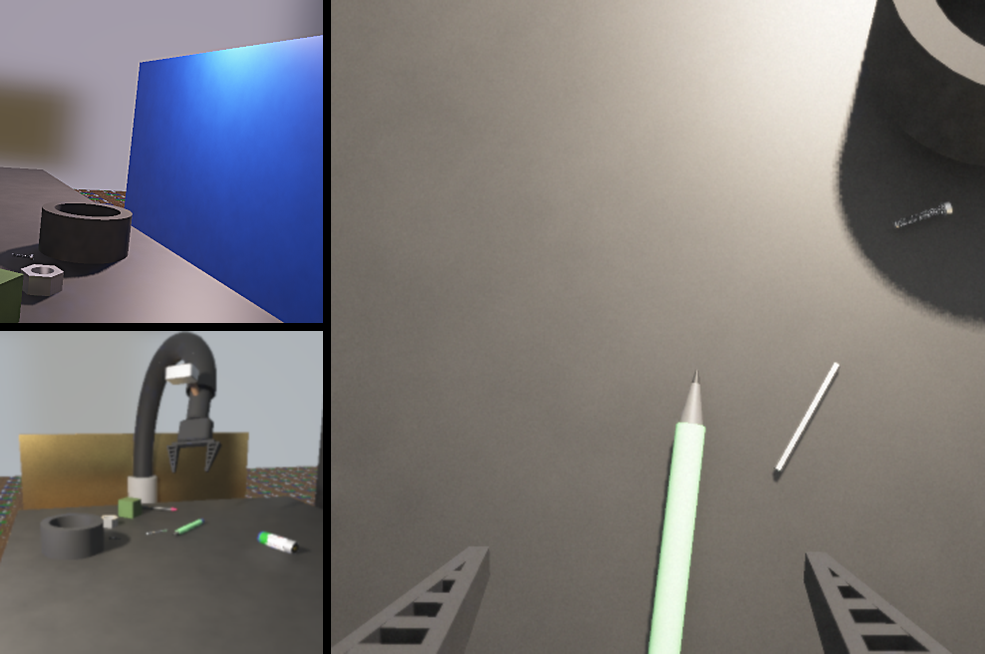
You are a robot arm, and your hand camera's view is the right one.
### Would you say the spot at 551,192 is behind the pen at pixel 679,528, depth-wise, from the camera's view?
Yes

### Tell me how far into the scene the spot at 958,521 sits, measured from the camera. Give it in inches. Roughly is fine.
10 in

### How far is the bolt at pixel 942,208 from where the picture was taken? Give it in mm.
288 mm

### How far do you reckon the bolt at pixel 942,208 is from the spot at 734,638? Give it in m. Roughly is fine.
0.17 m

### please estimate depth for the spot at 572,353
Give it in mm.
292 mm

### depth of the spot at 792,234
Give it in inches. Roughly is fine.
12 in

